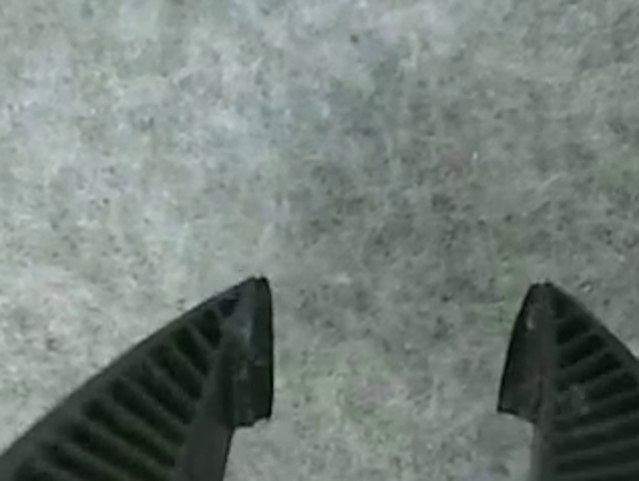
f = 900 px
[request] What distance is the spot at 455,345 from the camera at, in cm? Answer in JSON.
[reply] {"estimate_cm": 15.1}
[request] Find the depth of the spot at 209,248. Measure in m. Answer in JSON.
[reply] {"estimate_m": 0.147}
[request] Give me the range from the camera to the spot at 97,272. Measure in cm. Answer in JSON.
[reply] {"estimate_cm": 14.8}
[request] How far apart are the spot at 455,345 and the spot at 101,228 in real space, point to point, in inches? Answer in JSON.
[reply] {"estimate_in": 2.4}
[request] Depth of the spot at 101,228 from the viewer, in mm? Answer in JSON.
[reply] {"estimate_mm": 147}
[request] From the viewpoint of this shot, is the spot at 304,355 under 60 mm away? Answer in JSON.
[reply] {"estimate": false}
